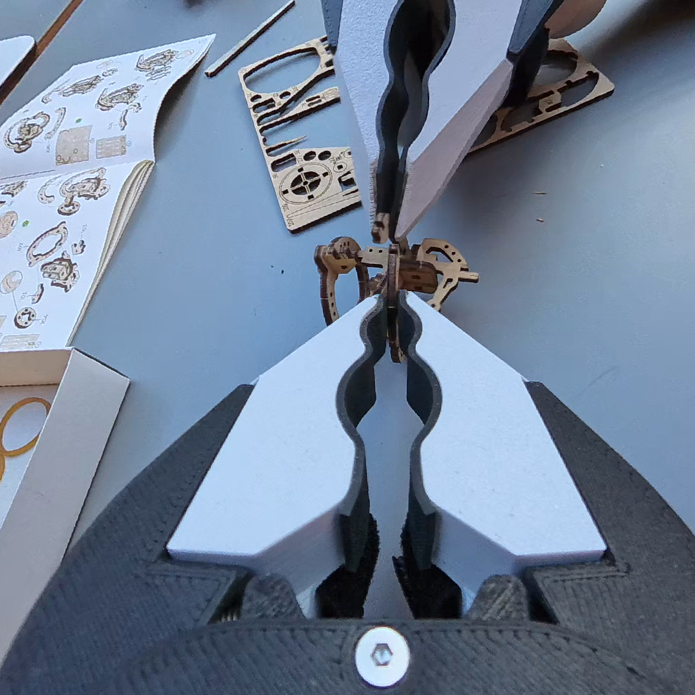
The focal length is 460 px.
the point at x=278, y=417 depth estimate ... 9 cm.
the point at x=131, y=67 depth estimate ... 38 cm.
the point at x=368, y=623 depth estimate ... 5 cm.
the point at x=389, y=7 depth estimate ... 15 cm.
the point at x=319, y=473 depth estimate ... 8 cm.
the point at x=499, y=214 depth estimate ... 20 cm.
